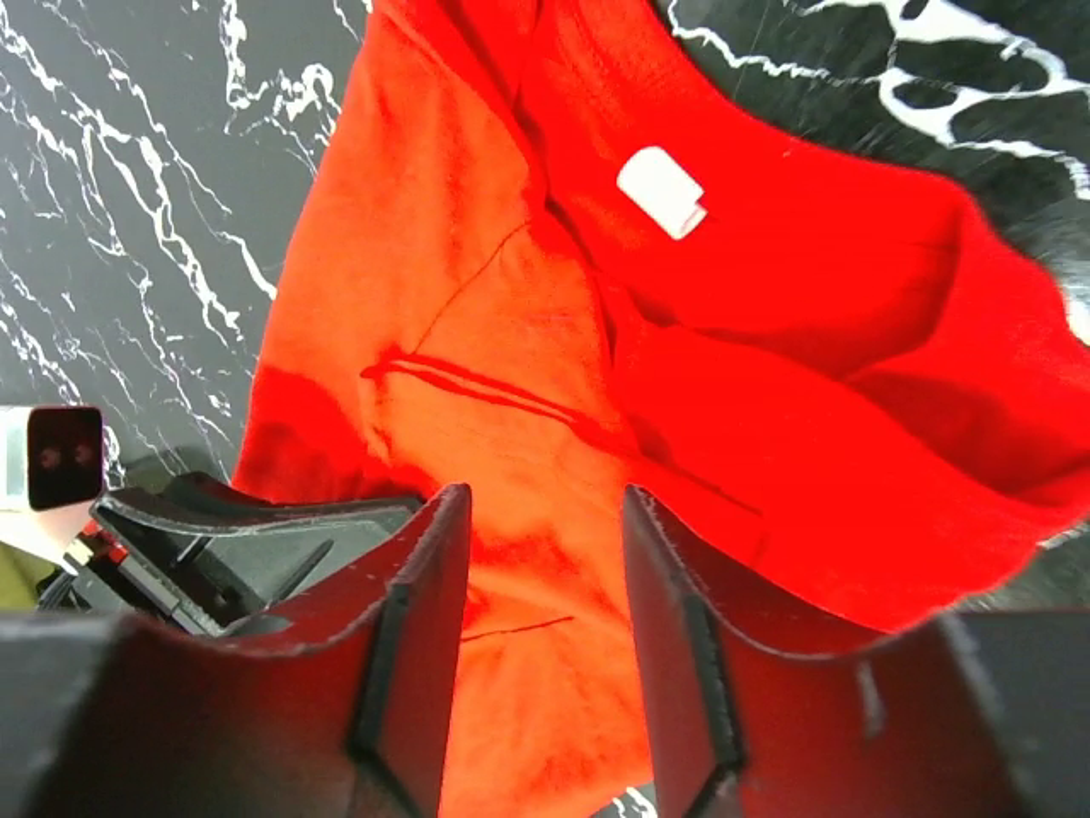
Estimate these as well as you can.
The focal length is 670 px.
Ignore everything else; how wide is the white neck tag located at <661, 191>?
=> 1.6 cm
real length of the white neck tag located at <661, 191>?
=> 2.9 cm
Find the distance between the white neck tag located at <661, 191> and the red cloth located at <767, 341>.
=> 5.3 cm
